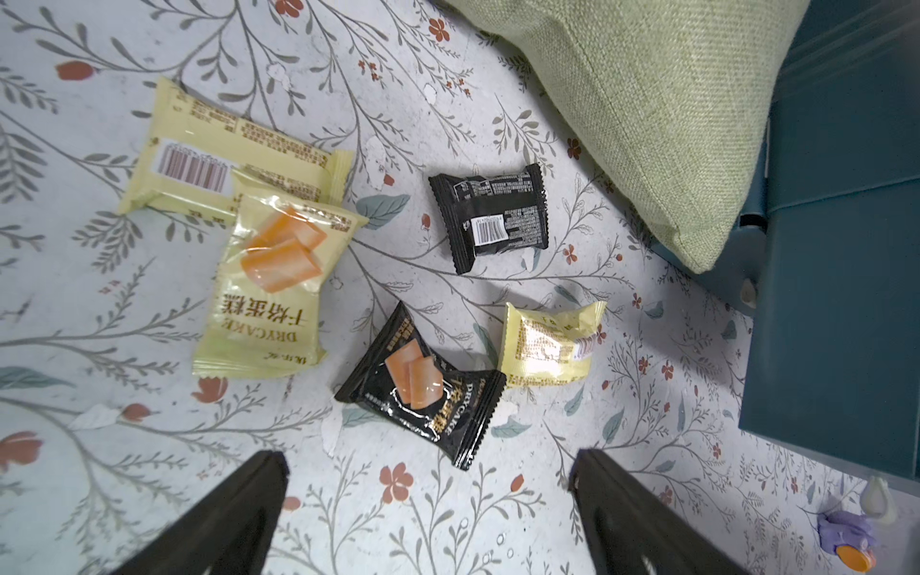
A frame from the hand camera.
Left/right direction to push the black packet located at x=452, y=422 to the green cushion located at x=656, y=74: right.
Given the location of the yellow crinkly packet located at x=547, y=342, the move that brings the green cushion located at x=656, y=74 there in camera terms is 4.1 centimeters left, 12.4 centimeters down and 3.2 centimeters forward.
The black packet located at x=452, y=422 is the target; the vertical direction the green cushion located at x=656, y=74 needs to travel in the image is down.
